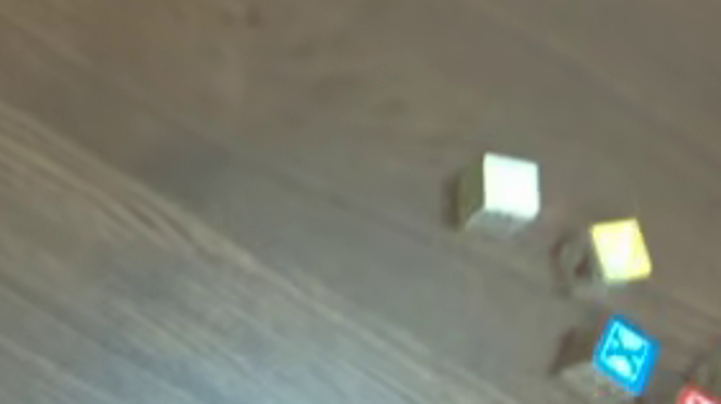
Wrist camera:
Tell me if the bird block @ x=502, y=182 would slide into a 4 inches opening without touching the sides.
yes

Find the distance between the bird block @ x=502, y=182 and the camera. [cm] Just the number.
41.9

